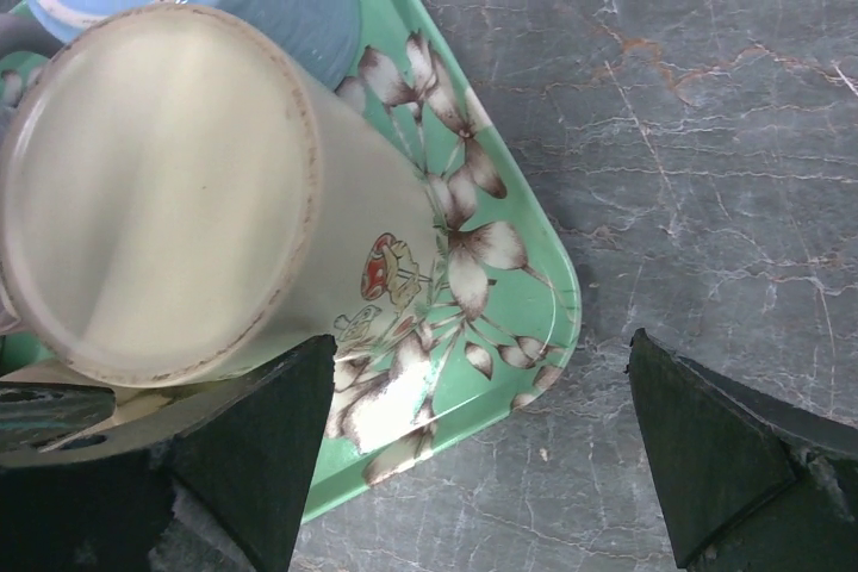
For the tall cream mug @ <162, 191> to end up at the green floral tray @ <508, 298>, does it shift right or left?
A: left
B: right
B
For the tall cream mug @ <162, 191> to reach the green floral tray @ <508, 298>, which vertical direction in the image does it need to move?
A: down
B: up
A
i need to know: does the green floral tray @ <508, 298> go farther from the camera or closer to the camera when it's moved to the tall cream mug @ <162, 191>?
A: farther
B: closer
B
